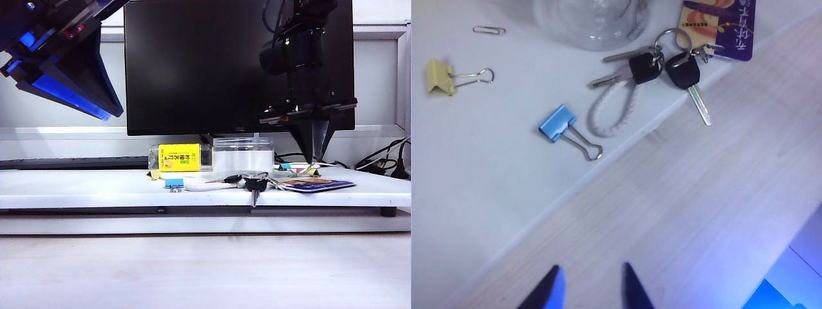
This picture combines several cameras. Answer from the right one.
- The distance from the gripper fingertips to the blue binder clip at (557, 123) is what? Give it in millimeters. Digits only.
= 139
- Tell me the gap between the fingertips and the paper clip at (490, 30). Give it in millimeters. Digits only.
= 234
